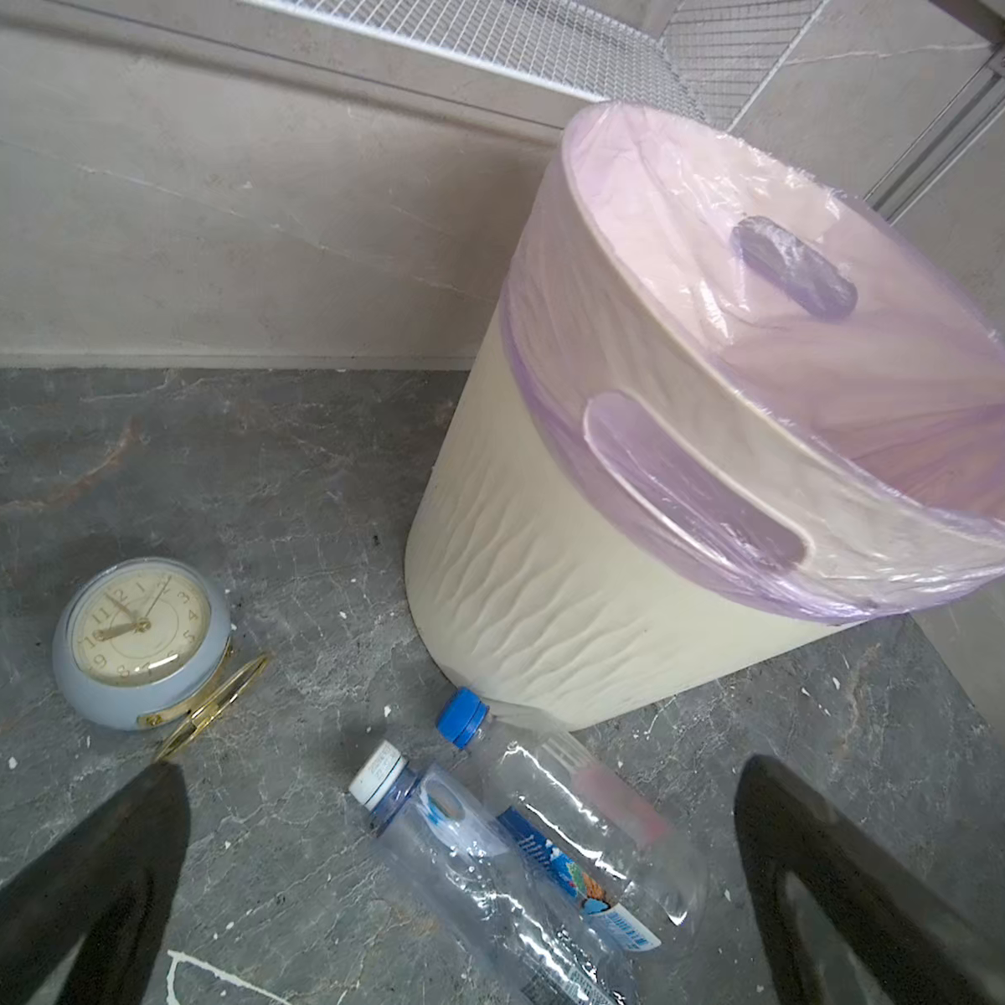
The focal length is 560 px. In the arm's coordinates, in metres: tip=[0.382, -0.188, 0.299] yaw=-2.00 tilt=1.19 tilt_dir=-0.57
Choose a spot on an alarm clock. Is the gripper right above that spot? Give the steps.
Alarm clock: at (136, 641)
Spot straight below the gripper: (284, 929)
Error right in the image ≈ -0.104 m
Error up in the image ≈ 0.111 m
Image right, in the arm's axes = (cos(yaw), sin(yaw)) = (cos(-2.00), sin(-2.00)) = (-0.416, -0.909)
Image up, in the arm's axes = (-sin(yaw), cos(yaw)) = (0.909, -0.416)
Move = error right · image right + error up · image up = -0.104 · (-0.416, -0.909) + 0.111 · (0.909, -0.416) = (0.144, 0.048) m
Target = tip + move = (0.382, -0.188) + (0.144, 0.048) = (0.526, -0.140) m
Distance to move = √(0.144² + 0.048²) = 0.152 m
Lined up (within 0.02 m)? 0.152 ≥ 0.02, so no
